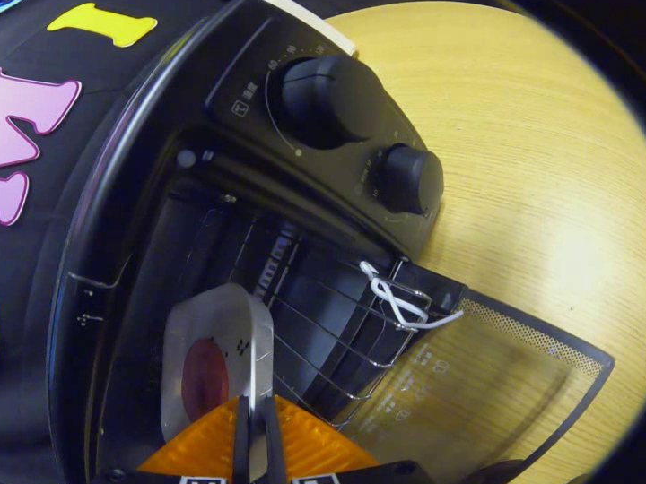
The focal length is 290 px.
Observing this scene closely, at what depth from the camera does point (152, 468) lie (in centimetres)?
5.3

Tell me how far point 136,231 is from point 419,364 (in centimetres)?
19.6

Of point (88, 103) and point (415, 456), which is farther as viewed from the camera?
point (88, 103)

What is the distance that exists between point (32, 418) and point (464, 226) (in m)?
0.995

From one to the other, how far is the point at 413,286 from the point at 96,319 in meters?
0.160

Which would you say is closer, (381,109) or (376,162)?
(381,109)

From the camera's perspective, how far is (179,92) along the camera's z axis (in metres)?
0.063

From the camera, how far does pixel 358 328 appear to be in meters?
0.177

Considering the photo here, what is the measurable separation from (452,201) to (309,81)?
17.4 centimetres

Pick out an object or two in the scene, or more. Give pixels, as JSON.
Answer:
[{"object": "worktop", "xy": [537, 151]}, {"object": "open oven", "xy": [232, 242]}]

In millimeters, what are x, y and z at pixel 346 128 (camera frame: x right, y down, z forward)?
(9, -42, 89)

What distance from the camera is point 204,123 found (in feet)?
0.232

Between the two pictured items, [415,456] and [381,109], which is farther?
[415,456]

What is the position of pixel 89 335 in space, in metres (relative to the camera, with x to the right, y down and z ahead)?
(-0.067, 0.030, 0.062)

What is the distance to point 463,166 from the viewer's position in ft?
0.720

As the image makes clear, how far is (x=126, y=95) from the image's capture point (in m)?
0.473

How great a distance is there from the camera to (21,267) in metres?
0.371

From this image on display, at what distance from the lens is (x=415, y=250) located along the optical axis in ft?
0.608
